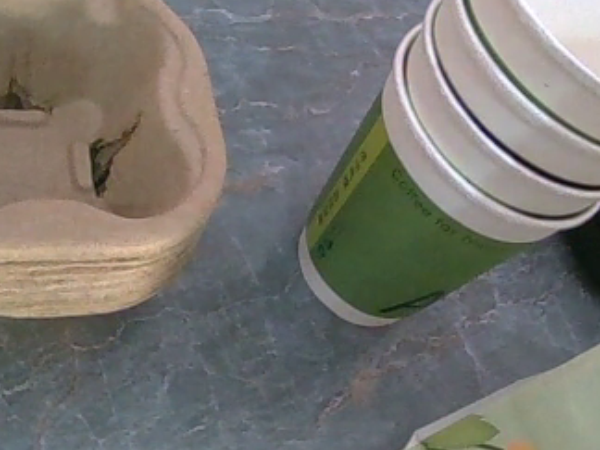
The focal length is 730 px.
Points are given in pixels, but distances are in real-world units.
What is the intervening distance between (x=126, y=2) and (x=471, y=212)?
0.131 metres

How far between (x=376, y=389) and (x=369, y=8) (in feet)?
0.784

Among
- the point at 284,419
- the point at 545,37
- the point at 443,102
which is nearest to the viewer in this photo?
the point at 545,37

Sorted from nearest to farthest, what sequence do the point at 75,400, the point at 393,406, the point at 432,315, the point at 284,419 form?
the point at 75,400 → the point at 284,419 → the point at 393,406 → the point at 432,315

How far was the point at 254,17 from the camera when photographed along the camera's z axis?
1.262 ft

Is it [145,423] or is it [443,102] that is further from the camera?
[145,423]

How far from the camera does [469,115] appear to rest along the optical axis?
20.7cm

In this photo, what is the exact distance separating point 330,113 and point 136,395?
178 mm

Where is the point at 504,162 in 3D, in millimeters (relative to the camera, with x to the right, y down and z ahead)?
(58, -18, 204)

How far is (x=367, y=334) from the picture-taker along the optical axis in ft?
1.019

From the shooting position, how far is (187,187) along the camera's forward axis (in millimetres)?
216

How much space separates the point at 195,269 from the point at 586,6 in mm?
172

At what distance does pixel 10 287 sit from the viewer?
7.68 inches

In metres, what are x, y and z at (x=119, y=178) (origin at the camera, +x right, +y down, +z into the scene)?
(-0.059, -0.015, 0.243)

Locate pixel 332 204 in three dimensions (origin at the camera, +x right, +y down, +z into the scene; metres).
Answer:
(0.013, -0.008, 0.285)

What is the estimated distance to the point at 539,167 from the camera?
205 mm

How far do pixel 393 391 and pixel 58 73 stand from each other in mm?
177

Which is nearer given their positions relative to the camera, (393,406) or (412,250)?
(412,250)

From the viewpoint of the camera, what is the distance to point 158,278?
0.222 m

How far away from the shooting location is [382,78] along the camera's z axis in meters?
0.404

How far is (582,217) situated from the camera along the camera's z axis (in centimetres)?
22.8

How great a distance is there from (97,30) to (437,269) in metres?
0.141

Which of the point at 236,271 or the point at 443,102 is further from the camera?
the point at 236,271
